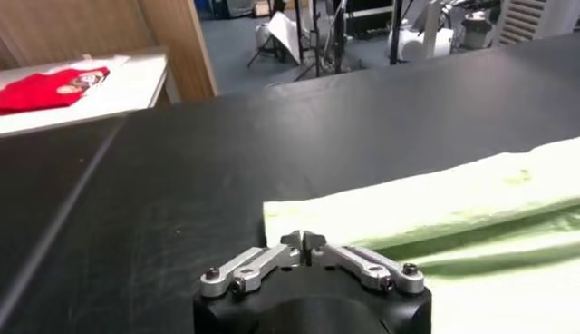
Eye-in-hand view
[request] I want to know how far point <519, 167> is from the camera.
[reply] Approximately 29.8 centimetres.
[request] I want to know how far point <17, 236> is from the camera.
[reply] Approximately 34.1 centimetres.
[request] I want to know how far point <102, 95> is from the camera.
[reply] Approximately 69.8 centimetres.
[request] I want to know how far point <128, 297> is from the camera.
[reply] Approximately 26.2 centimetres.
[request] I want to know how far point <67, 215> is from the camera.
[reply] Approximately 36.1 centimetres.
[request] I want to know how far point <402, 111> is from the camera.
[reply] Approximately 47.9 centimetres.
